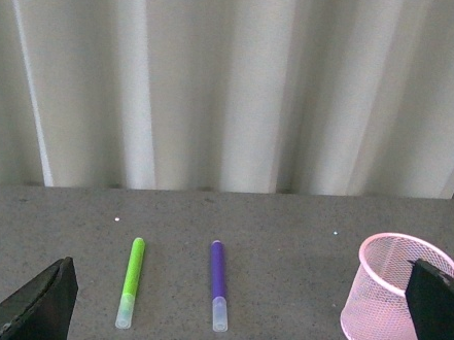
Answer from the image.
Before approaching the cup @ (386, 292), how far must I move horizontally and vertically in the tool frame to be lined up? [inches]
6.1 inches to the right, then 7.5 inches down.
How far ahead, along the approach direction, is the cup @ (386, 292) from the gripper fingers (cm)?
18.9 centimetres.
